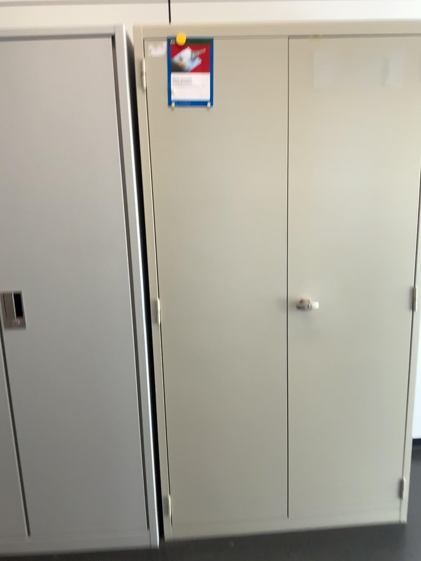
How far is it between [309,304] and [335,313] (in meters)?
0.12

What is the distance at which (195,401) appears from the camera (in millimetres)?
1768

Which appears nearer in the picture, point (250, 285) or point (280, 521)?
point (250, 285)

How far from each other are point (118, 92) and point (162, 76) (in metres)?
0.15

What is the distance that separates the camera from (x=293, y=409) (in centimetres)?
180

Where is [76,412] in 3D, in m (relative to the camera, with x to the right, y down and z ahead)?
(-0.50, 0.49, 1.72)

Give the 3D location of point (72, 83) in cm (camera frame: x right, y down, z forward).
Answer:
(-44, -62, 149)

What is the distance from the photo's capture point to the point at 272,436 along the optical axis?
5.98 feet

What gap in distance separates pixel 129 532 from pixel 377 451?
1029 mm

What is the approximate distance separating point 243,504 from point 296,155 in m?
1.36

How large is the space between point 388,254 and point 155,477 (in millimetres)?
1220

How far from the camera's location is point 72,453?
175 centimetres

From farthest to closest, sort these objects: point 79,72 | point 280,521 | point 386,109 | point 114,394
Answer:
point 280,521, point 114,394, point 386,109, point 79,72

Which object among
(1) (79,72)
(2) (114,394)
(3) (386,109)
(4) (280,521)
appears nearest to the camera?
(1) (79,72)

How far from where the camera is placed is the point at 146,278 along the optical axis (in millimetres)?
1656

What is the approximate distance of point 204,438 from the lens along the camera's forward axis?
5.91ft

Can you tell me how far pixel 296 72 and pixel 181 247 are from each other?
0.70 meters

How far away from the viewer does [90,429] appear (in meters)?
1.74

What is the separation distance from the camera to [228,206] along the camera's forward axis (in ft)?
5.32

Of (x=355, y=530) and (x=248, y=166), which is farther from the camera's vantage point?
(x=355, y=530)

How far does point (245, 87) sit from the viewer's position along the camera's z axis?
5.08 ft

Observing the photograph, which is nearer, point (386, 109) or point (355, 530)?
point (386, 109)

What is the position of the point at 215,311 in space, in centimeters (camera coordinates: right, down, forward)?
(1, 12, 170)
